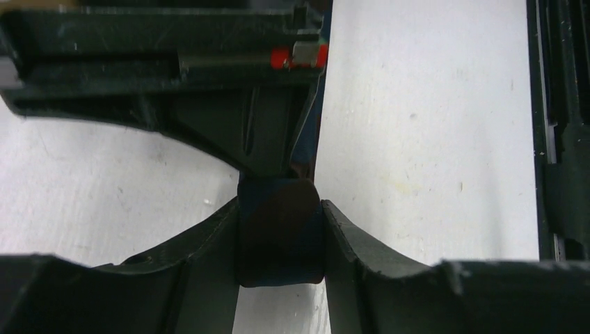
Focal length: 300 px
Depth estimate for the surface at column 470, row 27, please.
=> 9.3 in
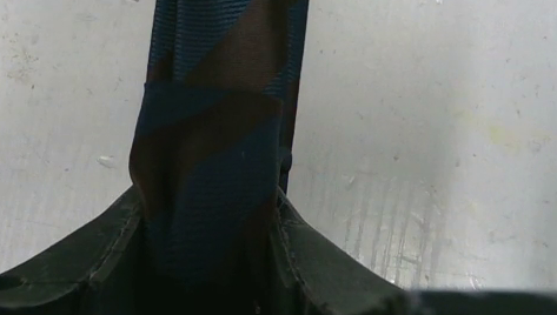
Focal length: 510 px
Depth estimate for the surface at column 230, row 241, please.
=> 4.8 in
